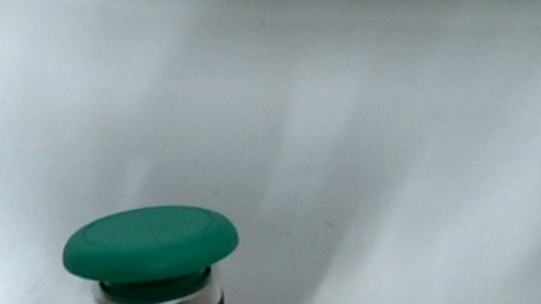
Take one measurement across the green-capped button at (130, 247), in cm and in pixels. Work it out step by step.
Real size ≈ 4.1 cm
Endpoints: (62, 259), (236, 230)
Apparent size = √((236 − 62)² + (259 − 230)²) = 176 px
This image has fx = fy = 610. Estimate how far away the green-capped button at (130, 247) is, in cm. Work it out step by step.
Depth = focal length × real size / apparent size = 610 × 4.1 / 176 = 14.2 cm
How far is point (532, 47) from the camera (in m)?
0.185
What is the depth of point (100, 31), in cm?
17.9
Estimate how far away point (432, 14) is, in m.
0.182
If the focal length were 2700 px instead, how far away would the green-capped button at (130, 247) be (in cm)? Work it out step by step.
Depth = focal length × real size / apparent size = 2700 × 4.1 / 176 = 62.9 cm
